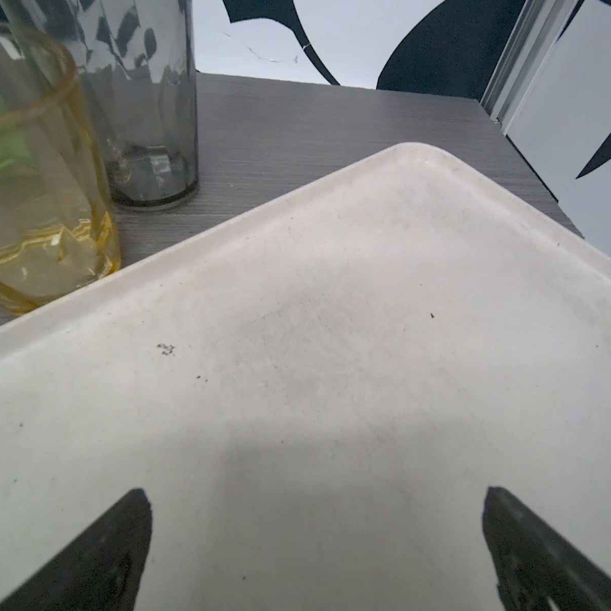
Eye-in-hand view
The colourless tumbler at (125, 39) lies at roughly 5.9 in from the camera.
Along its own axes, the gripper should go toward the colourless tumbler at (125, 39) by 3.6 in left and 4.7 in up.
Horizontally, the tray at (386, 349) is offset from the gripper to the right.
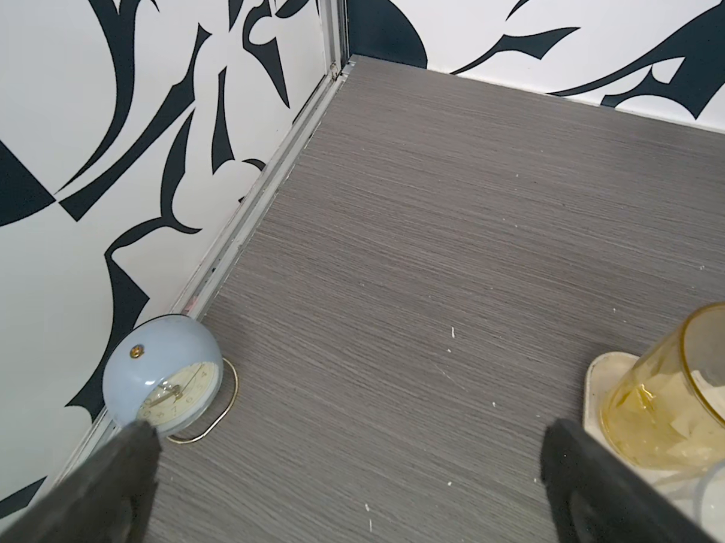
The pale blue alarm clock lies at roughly 11.6 in from the camera.
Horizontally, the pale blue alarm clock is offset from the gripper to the left.
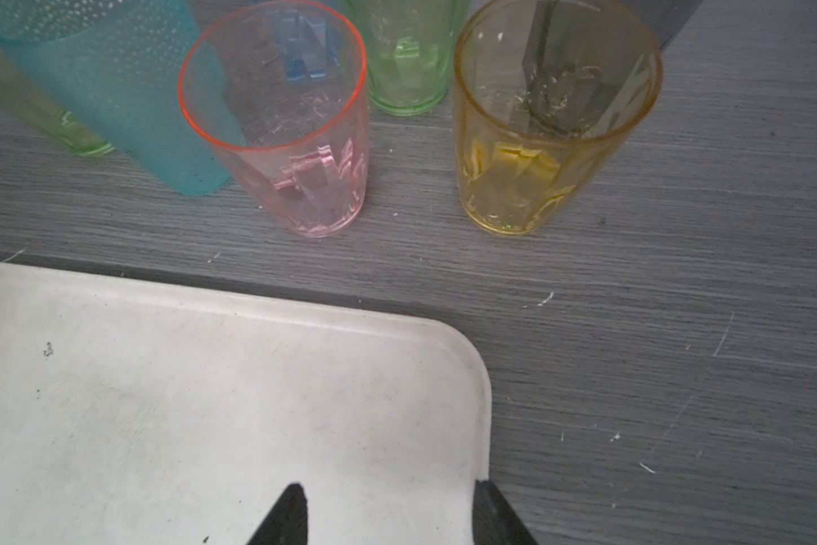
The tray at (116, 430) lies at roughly 8.1 in from the camera.
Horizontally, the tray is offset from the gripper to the left.
